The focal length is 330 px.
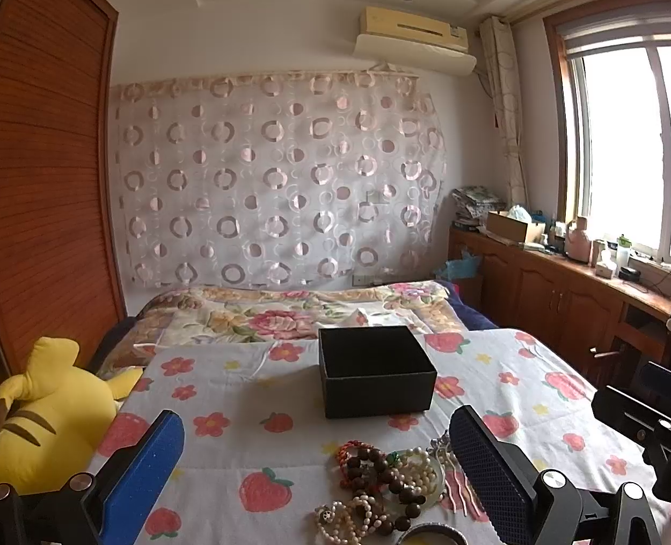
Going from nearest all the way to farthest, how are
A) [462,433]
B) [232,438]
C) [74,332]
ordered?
[462,433]
[232,438]
[74,332]

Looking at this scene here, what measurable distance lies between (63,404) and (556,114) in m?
2.636

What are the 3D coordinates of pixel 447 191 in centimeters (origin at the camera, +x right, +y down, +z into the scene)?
(82.5, -61.1, 230.8)

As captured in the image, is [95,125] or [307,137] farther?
[307,137]

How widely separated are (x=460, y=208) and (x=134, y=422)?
2382 mm

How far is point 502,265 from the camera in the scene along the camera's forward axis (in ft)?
5.957

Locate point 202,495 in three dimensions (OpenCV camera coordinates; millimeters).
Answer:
(-119, 196, 229)

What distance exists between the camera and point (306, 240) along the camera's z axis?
2213mm

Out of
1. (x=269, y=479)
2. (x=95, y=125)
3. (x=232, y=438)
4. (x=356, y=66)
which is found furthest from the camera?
(x=356, y=66)

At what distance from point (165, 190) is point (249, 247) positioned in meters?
0.701

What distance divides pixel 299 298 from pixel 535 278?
1.241 meters

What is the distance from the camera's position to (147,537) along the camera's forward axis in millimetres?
172

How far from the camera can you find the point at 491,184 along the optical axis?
2297 mm

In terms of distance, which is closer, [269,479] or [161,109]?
[269,479]

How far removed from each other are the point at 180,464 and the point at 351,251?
6.813 ft

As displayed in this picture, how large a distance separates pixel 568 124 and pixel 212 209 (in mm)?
2376

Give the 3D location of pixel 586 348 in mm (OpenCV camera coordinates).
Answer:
(1162, 298, 1166)

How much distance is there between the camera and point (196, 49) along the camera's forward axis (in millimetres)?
1734

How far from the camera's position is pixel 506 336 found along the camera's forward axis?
0.546 m

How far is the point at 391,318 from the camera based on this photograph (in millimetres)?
1281

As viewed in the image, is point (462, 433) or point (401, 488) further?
point (401, 488)

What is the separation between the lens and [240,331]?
3.735ft

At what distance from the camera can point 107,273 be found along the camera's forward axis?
3.555ft
